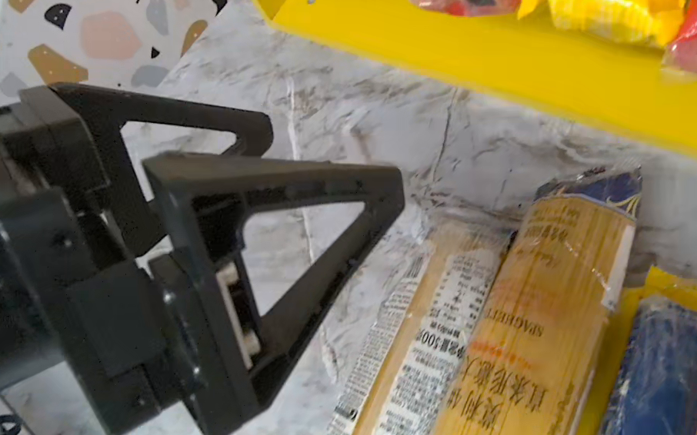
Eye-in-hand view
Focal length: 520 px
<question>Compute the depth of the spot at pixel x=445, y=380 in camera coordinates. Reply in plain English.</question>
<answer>It's about 309 millimeters away.</answer>
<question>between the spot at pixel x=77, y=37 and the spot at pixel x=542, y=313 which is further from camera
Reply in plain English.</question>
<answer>The spot at pixel x=77, y=37 is deeper.</answer>
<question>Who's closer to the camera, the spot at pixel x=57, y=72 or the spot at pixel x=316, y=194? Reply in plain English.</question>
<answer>Pretty sure it's the spot at pixel x=316, y=194.</answer>
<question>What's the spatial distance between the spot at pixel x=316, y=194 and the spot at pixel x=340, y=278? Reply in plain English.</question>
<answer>About 29 millimeters, straight-line.</answer>
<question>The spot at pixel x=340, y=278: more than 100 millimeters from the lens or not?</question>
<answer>yes</answer>
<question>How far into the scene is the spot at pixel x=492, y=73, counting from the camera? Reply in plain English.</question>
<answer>I'd say 435 millimeters.</answer>
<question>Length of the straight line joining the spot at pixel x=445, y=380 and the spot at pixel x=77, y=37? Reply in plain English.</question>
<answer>Roughly 541 millimeters in a straight line.</answer>
